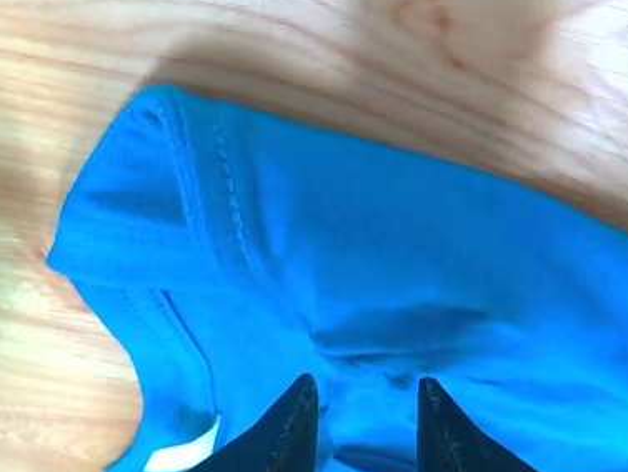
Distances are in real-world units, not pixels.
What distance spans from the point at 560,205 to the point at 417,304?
35mm

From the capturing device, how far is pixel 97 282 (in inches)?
6.02

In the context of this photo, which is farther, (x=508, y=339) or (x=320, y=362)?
(x=320, y=362)

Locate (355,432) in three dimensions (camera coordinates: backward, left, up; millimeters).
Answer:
(-177, -12, -55)

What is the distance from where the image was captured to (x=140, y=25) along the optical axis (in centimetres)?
11.3

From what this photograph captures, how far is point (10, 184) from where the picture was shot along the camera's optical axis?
0.487 ft

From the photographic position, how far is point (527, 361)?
0.463 ft

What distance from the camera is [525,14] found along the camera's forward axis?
0.315 feet

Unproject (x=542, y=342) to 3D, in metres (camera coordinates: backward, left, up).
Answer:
(-0.133, -0.048, -0.022)

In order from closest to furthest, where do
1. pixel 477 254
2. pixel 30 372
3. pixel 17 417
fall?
pixel 477 254 < pixel 30 372 < pixel 17 417

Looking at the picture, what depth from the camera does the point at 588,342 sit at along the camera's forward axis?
0.130 m

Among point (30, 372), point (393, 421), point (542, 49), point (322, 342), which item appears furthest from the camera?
point (30, 372)

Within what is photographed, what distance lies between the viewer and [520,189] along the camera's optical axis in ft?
0.383

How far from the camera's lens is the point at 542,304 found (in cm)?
12.7

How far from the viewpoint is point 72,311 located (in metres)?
0.181

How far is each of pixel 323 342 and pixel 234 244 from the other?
31 millimetres

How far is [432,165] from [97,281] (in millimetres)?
81

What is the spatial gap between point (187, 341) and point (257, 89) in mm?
80

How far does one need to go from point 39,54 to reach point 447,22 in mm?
72

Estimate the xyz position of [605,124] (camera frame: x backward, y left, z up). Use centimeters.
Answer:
(-10.5, -4.8, 1.8)

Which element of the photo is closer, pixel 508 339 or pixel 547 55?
pixel 547 55

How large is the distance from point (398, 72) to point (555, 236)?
42 mm

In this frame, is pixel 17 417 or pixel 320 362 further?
pixel 17 417
